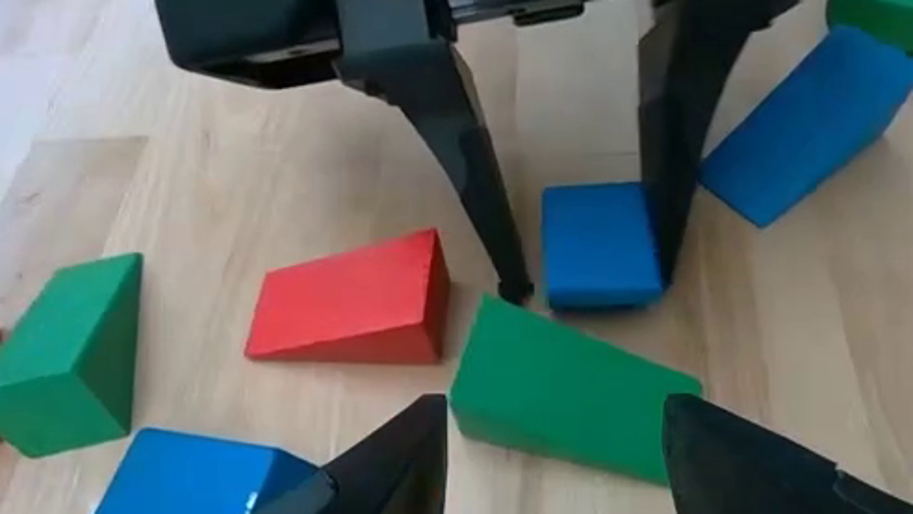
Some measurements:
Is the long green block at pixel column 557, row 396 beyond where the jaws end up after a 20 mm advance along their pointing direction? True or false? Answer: true
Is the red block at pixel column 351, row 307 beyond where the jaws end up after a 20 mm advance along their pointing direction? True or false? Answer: true
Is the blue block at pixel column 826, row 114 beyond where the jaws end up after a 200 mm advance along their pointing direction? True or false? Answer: false
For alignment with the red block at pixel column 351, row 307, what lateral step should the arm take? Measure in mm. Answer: left by 49
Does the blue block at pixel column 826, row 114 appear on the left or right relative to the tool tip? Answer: right
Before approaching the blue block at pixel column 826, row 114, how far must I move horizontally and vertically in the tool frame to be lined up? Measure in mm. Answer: right by 91, then up by 54
